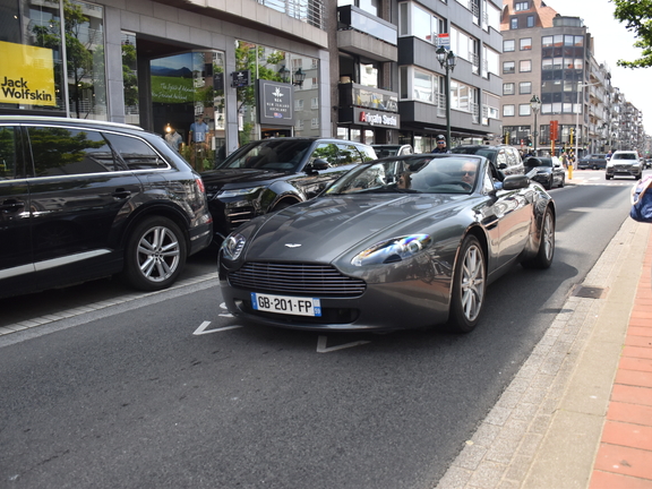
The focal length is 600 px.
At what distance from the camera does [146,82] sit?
1756 cm

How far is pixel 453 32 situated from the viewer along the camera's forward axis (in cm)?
3622

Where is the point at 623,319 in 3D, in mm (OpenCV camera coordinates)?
(2328, 590, 4734)

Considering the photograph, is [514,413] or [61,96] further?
[61,96]

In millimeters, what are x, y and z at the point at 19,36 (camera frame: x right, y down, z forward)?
(-6306, -4278, 12446)

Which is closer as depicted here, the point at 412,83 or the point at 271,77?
the point at 271,77

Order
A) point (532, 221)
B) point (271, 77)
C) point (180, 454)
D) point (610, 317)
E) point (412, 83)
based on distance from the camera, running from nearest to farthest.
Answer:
point (180, 454)
point (610, 317)
point (532, 221)
point (271, 77)
point (412, 83)

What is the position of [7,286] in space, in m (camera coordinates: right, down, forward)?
(-2.62, 0.35, 4.98)

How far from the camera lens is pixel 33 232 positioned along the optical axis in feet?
16.9

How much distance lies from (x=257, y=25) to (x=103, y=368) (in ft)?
55.0

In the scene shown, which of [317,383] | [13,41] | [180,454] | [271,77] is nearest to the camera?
[180,454]

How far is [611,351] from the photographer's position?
13.1 ft

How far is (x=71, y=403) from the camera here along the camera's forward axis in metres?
3.38

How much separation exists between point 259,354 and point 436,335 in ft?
4.37

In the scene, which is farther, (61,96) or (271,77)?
(271,77)

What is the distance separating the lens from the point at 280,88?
20.2 meters

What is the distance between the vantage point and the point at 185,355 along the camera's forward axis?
414 cm

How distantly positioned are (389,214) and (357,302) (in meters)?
0.97

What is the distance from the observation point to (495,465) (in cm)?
263

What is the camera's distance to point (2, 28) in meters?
12.1

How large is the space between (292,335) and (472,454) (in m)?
2.00

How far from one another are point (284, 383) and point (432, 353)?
43.9 inches

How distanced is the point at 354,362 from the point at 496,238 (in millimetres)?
1974
